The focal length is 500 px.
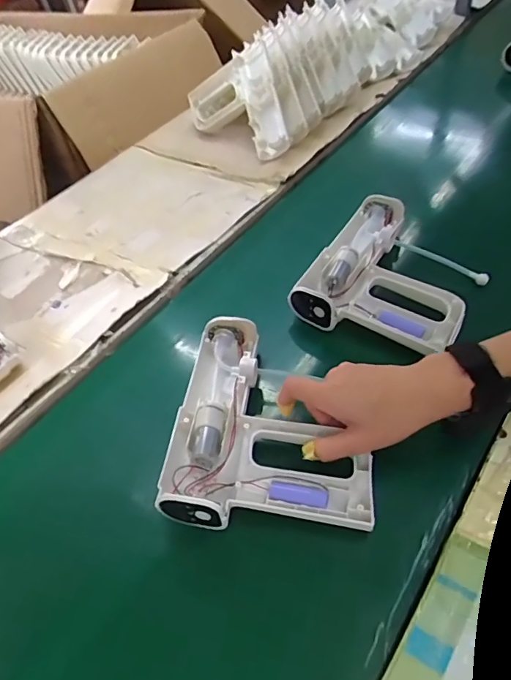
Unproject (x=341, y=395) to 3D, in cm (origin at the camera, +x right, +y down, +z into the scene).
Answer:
(7.1, 4.6, 41.2)

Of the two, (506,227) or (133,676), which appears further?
(506,227)

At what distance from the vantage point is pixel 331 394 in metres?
0.414

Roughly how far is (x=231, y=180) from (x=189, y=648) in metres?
0.701

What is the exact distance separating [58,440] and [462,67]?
1185 millimetres

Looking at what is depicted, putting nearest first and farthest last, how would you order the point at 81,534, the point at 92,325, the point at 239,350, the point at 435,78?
the point at 239,350
the point at 92,325
the point at 81,534
the point at 435,78

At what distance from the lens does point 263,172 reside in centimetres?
81.2

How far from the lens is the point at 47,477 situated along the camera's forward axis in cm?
70.4

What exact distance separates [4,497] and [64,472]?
80 millimetres

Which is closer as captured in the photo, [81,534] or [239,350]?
[239,350]

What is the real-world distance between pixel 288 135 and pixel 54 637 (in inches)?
31.08

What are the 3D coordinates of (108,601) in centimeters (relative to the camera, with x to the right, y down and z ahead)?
(-20.4, 36.4, 69.4)

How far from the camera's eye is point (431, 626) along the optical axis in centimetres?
35.1

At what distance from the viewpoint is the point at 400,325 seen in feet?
1.740

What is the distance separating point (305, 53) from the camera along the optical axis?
2.807ft

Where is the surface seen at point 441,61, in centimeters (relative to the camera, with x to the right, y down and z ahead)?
(41.8, -62.4, 111.9)

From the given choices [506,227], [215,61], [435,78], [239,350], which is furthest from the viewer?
[435,78]

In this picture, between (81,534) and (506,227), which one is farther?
(506,227)

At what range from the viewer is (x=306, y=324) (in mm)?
579

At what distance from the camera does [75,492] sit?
0.718 m

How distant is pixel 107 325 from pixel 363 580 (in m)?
0.550

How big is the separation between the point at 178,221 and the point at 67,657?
0.611m

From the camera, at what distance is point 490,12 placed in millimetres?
1066
